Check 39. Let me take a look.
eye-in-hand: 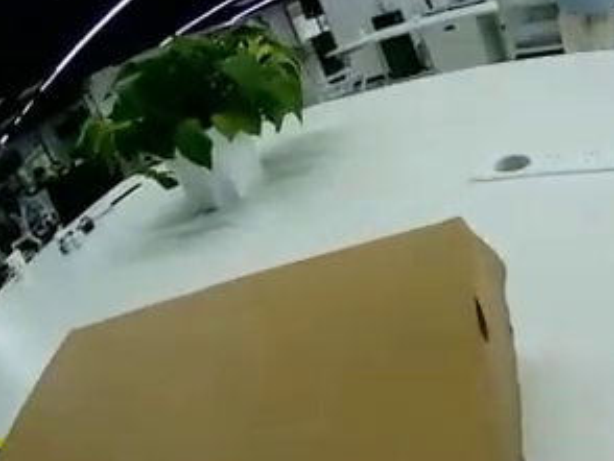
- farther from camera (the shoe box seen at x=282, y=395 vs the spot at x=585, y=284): The spot at x=585, y=284.
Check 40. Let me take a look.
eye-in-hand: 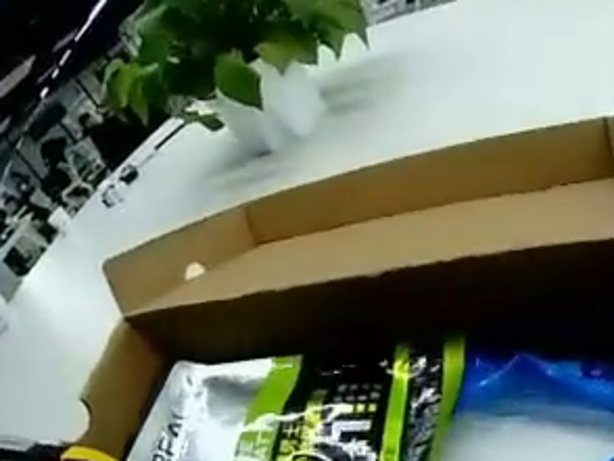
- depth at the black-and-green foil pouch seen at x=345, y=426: 151 millimeters.
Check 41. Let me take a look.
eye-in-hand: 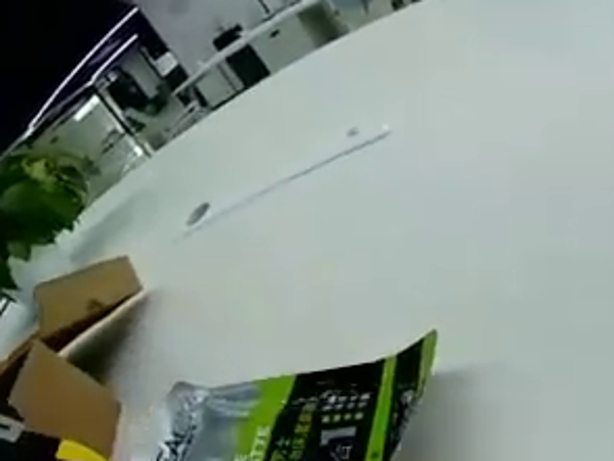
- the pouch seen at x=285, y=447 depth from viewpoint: 156 millimeters.
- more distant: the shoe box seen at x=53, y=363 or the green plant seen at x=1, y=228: The green plant.
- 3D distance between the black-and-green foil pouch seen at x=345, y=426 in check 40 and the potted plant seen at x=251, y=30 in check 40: 466 millimeters.
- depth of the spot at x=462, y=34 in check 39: 2708 millimeters.
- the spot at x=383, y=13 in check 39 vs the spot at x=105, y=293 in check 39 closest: The spot at x=105, y=293 in check 39.
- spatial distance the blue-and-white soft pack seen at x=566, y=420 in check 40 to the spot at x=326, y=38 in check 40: 546 millimeters.
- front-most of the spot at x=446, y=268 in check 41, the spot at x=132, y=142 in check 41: The spot at x=446, y=268 in check 41.
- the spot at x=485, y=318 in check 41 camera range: 183 millimeters.
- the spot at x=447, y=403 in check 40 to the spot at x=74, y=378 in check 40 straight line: 495 millimeters.
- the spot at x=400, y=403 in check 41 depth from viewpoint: 145 millimeters.
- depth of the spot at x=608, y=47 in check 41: 300 millimeters.
